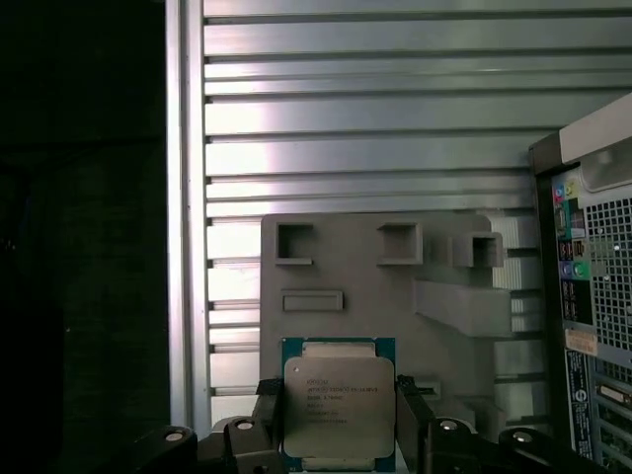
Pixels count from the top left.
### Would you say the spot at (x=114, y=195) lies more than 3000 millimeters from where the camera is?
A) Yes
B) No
B

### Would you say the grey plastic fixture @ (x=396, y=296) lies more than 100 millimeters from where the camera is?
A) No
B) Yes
B

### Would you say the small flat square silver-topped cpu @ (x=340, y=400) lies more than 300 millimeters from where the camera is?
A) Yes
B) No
B

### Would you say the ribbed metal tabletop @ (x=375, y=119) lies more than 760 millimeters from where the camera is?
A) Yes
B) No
B

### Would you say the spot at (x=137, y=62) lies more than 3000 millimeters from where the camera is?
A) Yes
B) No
B

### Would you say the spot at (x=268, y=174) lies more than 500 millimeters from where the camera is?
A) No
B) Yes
A

